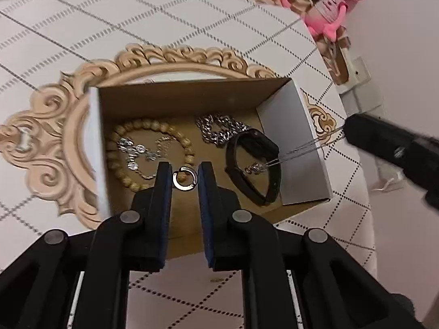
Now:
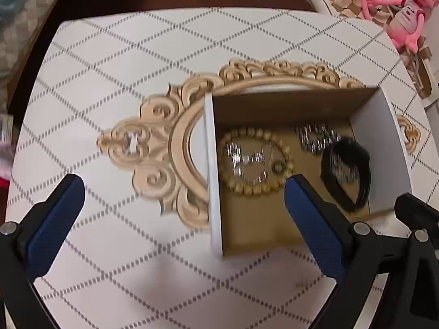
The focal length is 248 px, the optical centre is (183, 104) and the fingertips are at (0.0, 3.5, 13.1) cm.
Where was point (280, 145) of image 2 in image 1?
[179, 137]
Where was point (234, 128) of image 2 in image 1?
[128, 120]
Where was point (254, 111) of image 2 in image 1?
[149, 102]
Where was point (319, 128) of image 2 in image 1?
[222, 119]
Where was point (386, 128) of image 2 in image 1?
[296, 119]
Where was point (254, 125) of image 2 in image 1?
[150, 117]
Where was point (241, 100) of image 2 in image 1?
[132, 90]
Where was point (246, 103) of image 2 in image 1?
[139, 93]
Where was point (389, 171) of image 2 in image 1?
[301, 163]
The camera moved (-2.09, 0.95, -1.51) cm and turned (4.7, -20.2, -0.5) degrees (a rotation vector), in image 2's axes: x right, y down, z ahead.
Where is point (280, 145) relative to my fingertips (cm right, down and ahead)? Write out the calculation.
In image 1: (179, 137)
Lens distortion: too large to triangulate
Depth by eye ≈ 23.2 cm
Right of the camera ≈ 9.7 cm
Down from the camera ≈ 4.1 cm
Offset = (right, down, depth) − fingertips = (9.7, 4.1, 23.2) − (0.0, 3.5, 13.1) = (9.7, 0.6, 10.1) cm
Between the fingers? no
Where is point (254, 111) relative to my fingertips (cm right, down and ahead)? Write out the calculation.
In image 1: (149, 102)
Lens distortion: too large to triangulate
Depth by eye ≈ 21.7 cm
Right of the camera ≈ 6.5 cm
Down from the camera ≈ 0.7 cm
Offset = (right, down, depth) − fingertips = (6.5, 0.7, 21.7) − (0.0, 3.5, 13.1) = (6.5, -2.8, 8.6) cm
Between the fingers? no
